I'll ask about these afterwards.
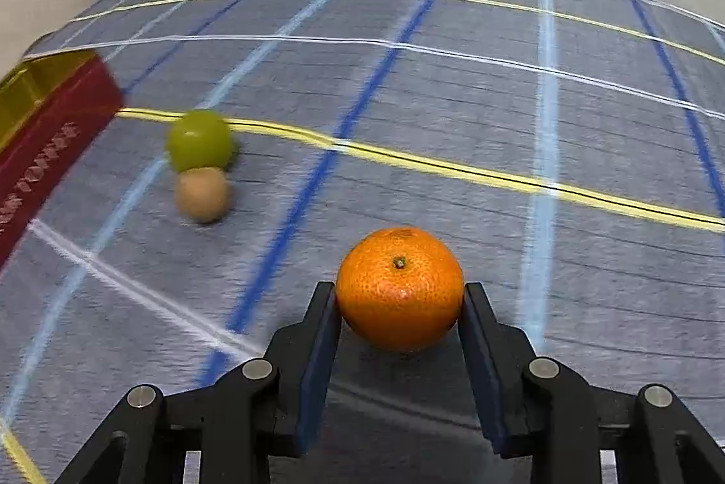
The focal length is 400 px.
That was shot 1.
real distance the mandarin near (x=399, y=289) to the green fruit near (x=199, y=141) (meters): 0.122
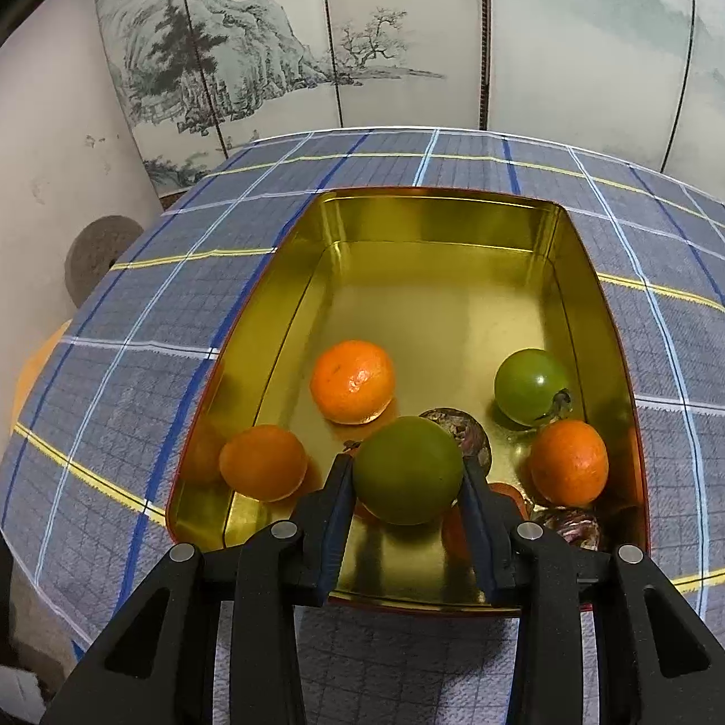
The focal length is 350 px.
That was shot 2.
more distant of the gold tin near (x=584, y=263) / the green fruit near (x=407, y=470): gold tin
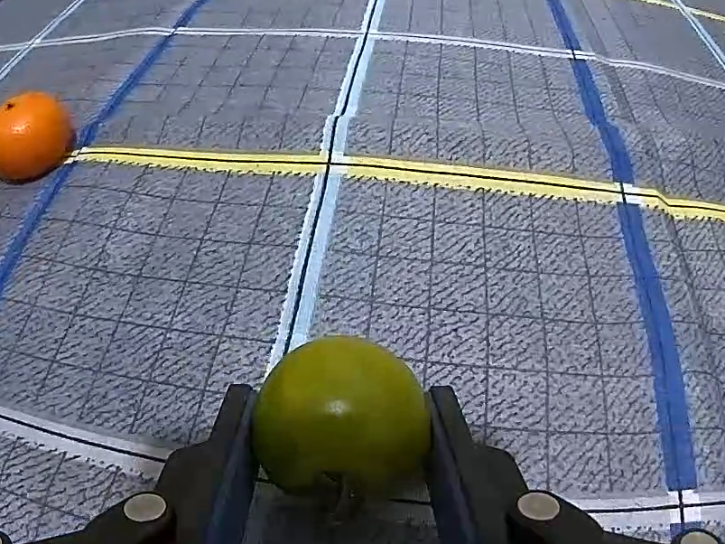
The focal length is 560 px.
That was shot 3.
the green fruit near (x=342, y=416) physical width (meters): 0.034
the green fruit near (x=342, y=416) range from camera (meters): 0.098
